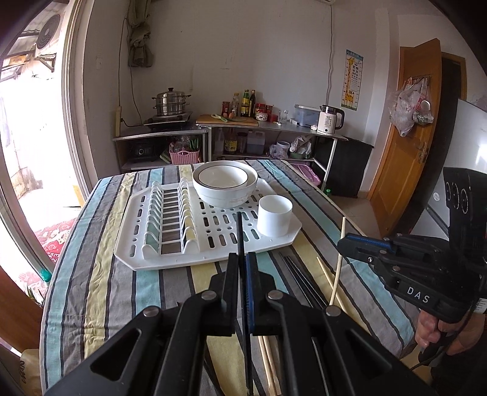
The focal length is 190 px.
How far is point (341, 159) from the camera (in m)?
1.707
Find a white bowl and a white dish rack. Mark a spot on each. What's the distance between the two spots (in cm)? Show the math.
White bowl: pixel (225, 198), depth ~ 39.4 cm
White dish rack: pixel (168, 228), depth ~ 38.1 cm
Difference in the image plane ~ 14.0 cm
Depth difference = 39.4 - 38.1 = 1.3 cm
Distance = sqrt(difference in the image plane**2 + depth difference**2) = sqrt(14.0**2 + 1.3**2) = 14.1 cm
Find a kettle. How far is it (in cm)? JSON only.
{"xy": [327, 121], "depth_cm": 122.8}
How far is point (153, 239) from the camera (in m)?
0.339
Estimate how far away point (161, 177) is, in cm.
57.1
